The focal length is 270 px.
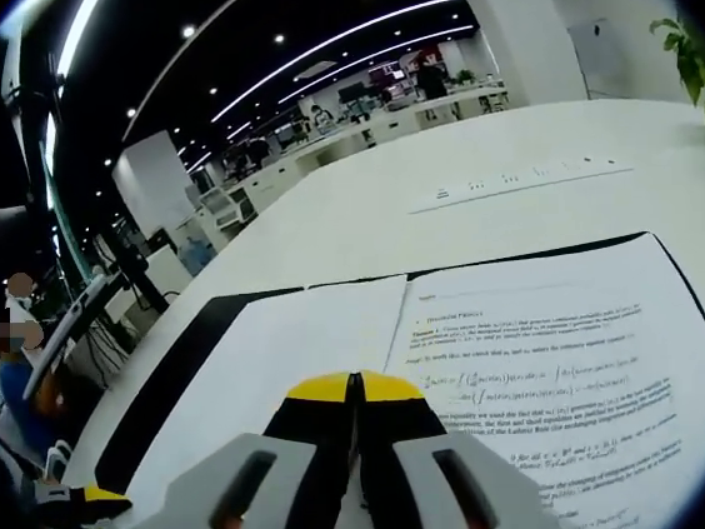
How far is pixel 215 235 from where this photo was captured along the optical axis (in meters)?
3.04

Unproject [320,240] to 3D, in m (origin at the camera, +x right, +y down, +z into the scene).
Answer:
(-0.040, -0.030, 0.330)

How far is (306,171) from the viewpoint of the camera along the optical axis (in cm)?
239.2

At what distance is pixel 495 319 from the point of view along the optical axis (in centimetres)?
11.9

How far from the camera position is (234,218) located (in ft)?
9.30

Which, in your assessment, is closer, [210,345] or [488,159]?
[210,345]

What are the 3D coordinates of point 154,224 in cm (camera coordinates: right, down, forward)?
(-322.8, -64.1, 338.5)

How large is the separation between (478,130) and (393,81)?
452.3 cm

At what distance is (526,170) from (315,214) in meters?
0.33

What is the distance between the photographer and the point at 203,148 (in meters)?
4.73

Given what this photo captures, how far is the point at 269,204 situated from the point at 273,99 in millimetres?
3886

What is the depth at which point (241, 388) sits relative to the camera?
0.16 meters

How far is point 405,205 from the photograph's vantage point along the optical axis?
0.31 m

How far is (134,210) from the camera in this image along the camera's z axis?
3300mm

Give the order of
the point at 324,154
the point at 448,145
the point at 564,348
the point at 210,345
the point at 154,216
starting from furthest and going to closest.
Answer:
1. the point at 154,216
2. the point at 324,154
3. the point at 448,145
4. the point at 210,345
5. the point at 564,348

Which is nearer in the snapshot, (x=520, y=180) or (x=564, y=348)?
(x=564, y=348)

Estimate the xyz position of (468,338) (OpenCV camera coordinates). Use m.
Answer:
(0.057, 0.037, 0.119)

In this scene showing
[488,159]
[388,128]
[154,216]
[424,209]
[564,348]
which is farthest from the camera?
[154,216]

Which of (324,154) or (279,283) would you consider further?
(324,154)

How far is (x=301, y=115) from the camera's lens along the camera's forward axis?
4.93 m

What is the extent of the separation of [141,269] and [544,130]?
0.83 m

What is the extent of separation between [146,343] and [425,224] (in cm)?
45.0

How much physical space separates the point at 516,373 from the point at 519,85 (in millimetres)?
2663
